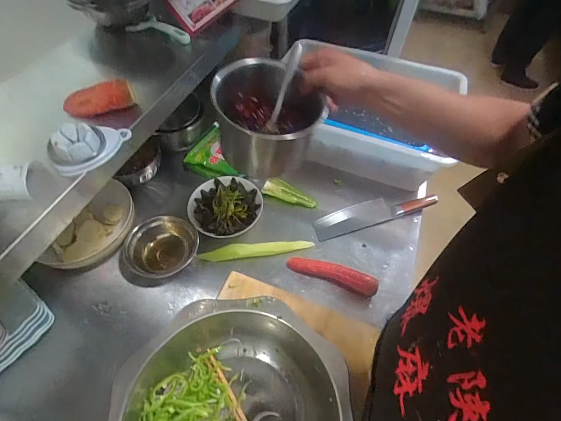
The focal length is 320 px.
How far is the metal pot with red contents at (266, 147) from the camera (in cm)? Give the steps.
Endpoints: (265, 57), (265, 180)
Actual size: about 17.9 cm
Size in the image = 180 - 57 = 123 px
Distance = focal length * actual size / size in the image = 320 * 17.9 / 123 = 46.6 cm
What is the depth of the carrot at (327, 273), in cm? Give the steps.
Endpoints: (289, 258), (377, 290)
Actual size: about 19.8 cm
Size in the image = sqrt((377 - 289)^2 + (290 - 258)^2) = 94 px
Distance = focal length * actual size / size in the image = 320 * 19.8 / 94 = 67.4 cm
